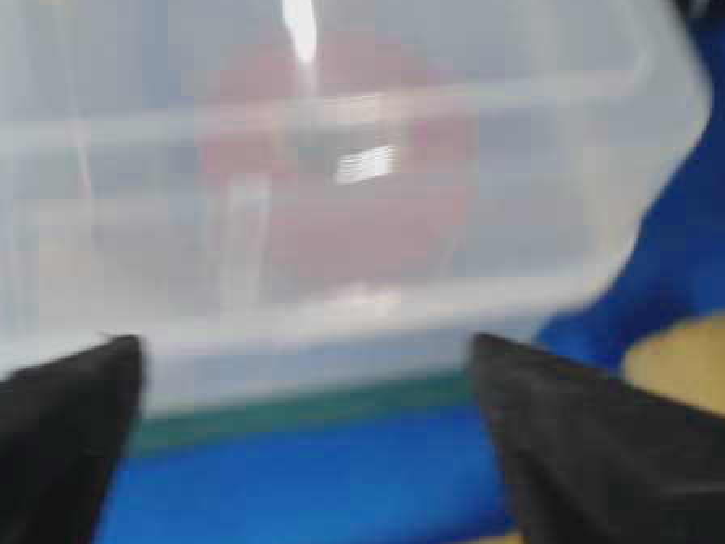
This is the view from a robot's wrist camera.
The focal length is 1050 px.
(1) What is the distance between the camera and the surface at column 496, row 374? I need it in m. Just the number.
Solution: 0.143
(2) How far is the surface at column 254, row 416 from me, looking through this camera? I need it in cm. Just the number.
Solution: 32.7
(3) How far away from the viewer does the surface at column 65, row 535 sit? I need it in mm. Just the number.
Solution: 125
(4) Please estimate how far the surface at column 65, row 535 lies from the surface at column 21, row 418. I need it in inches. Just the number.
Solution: 0.9
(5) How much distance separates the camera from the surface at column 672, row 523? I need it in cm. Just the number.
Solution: 8.8
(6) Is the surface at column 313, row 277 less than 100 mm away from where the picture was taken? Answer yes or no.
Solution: no
